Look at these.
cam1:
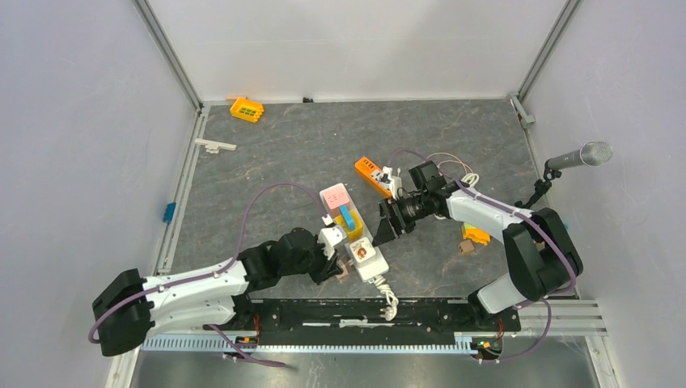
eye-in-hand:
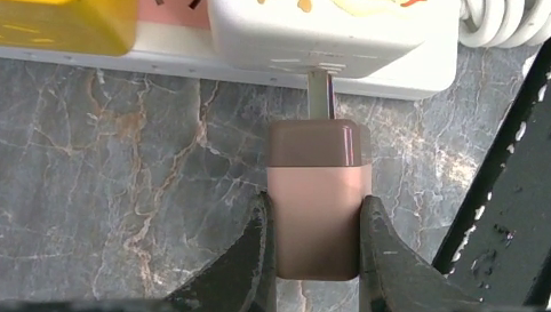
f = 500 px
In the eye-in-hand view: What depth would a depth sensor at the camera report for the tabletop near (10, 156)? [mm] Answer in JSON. {"answer_mm": 193}
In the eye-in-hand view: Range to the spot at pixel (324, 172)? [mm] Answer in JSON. {"answer_mm": 131}
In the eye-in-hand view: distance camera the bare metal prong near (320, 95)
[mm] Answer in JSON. {"answer_mm": 142}
